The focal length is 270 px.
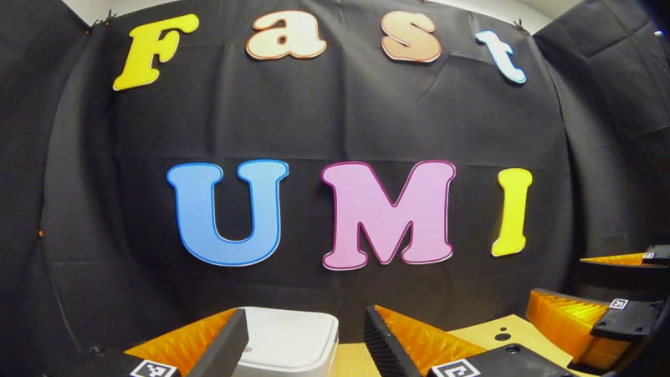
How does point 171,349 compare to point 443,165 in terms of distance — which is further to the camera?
point 443,165

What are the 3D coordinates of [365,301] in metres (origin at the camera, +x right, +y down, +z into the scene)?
(0.091, 0.358, 0.687)

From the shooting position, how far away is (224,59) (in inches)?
25.31

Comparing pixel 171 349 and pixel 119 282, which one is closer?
pixel 171 349

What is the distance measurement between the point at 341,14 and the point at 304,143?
51.7 centimetres

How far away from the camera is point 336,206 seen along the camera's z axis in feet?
2.180

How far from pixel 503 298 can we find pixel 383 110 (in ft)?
2.632

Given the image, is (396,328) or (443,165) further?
(443,165)

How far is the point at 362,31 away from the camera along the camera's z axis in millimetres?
688

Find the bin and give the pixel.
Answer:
[280,371]

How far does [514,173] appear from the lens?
27.17 inches

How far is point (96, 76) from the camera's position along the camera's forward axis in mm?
570

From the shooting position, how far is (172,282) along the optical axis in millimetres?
650

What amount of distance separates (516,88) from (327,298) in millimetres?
968

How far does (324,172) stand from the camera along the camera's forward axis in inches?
26.16

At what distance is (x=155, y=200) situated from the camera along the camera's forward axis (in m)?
0.621

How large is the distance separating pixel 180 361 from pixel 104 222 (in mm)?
824

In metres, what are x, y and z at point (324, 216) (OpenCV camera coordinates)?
(-0.027, 0.079, 0.667)
